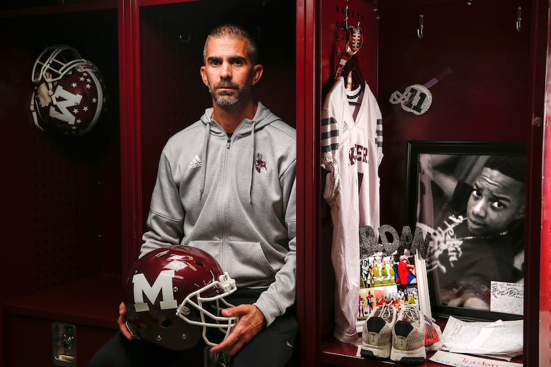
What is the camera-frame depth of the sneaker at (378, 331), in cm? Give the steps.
Opposite edges: (385, 304), (375, 359)
Real span across the line of sight ≈ 17.9 cm
Apparent span = √((385 - 375)² + (359 - 304)²) = 56 px
Focal length ≈ 560 px
Depth = focal length · real span / apparent span = 560 · 17.9 / 56 = 179.0 cm
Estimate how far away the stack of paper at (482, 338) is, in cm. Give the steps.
Opposite edges: (441, 335), (523, 340)
Real span across the line of sight ≈ 28.3 cm
Apparent span = √((523 - 441)² + (340 - 335)²) = 82 px
Depth = focal length · real span / apparent span = 560 · 28.3 / 82 = 193.3 cm
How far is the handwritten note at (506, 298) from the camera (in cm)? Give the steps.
Opposite edges: (490, 298), (523, 298)
Real span across the line of sight ≈ 12.5 cm
Apparent span = 523 - 490 = 33 px
Depth = focal length · real span / apparent span = 560 · 12.5 / 33 = 212.1 cm
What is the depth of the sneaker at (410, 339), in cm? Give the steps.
Opposite edges: (408, 306), (408, 364)
Real span across the line of sight ≈ 18.2 cm
Apparent span = 364 - 306 = 58 px
Depth = focal length · real span / apparent span = 560 · 18.2 / 58 = 175.7 cm
